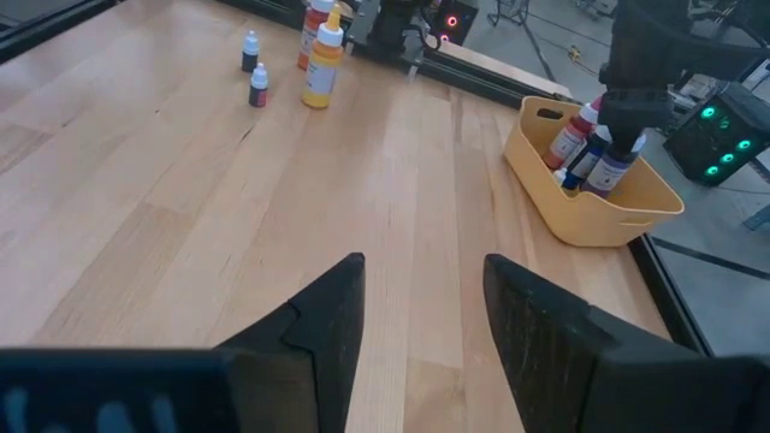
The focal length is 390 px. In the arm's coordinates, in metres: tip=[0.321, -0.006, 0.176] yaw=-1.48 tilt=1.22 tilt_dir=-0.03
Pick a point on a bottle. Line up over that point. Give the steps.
Bottle: pixel (327, 46)
Going straight down, the gripper lands: below the picture
Offset right in the picture ≈ -0.048 m
Offset up in the picture ≈ 0.362 m
Picture right, in the arm's axes = (cos(yaw), sin(yaw)) = (cos(-1.48), sin(-1.48)) = (0.091, -0.996)
Picture up, in the arm's axes = (-sin(yaw), cos(yaw)) = (0.996, 0.091)
Move = offset right × picture right + offset up × picture up = -0.048 × (0.091, -0.996) + 0.362 × (0.996, 0.091) = (0.356, 0.081) m
New position = tip + move = (0.321, -0.006) + (0.356, 0.081) = (0.677, 0.075) m
Length of the move = √(0.356² + 0.081²) = 0.365 m
Lined up to begin with (within 0.02 m)? 0.365 ≥ 0.02, so no
